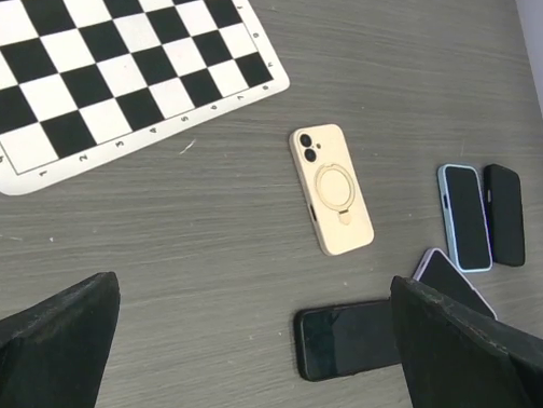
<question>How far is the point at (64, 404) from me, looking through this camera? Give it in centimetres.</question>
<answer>10 cm.</answer>
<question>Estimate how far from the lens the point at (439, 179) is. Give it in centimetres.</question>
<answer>66 cm.</answer>
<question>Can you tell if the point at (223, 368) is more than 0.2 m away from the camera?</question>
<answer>Yes.</answer>
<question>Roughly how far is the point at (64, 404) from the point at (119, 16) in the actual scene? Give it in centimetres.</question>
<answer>45 cm.</answer>
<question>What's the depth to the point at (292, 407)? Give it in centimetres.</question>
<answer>47 cm.</answer>
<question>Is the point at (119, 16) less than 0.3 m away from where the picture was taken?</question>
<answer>No.</answer>
